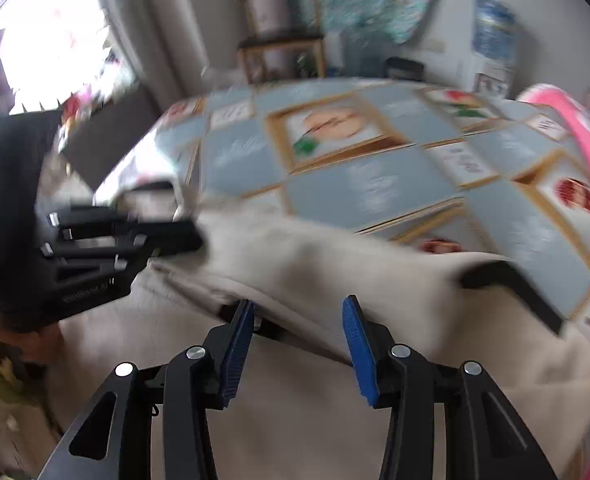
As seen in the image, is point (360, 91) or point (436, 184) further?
point (360, 91)

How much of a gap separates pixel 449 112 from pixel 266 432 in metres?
0.380

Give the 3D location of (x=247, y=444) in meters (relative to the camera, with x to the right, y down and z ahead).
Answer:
(-0.025, 0.107, 0.098)

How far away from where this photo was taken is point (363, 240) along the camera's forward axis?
0.144 meters

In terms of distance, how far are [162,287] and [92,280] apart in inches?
2.86

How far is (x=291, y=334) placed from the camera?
0.448 feet

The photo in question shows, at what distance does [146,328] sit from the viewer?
143 millimetres

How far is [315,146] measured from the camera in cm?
24.2

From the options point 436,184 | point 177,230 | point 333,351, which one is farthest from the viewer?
point 436,184

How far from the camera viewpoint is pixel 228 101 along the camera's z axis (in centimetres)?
35.1

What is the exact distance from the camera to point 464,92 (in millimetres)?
287

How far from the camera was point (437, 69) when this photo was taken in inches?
45.50

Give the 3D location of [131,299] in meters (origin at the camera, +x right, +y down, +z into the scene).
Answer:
(-0.123, 0.044, 0.155)

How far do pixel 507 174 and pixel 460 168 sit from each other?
0.061 m

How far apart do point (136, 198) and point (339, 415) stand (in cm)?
25.1

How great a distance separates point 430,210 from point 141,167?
0.346m

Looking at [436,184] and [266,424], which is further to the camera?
[436,184]

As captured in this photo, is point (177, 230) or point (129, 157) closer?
point (177, 230)

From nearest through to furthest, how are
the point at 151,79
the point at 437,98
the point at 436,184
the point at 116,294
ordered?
1. the point at 116,294
2. the point at 436,184
3. the point at 437,98
4. the point at 151,79

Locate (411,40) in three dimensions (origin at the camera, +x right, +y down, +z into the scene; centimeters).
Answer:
(72.2, -125.1, 107.6)

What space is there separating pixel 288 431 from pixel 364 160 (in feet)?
0.724

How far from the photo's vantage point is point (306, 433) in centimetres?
9.8

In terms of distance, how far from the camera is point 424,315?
0.112 metres
